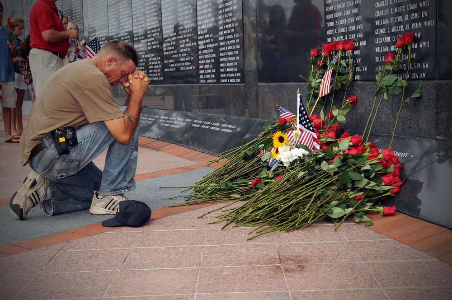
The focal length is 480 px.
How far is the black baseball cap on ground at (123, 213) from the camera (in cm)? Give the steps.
Edge pixels: (102, 221), (148, 220)
Physical size: about 30.8 cm
Apparent size = sqrt((148 - 102)^2 + (221 - 220)^2) = 46 px
Depth = focal length * physical size / apparent size = 480 * 30.8 / 46 = 321.4 cm
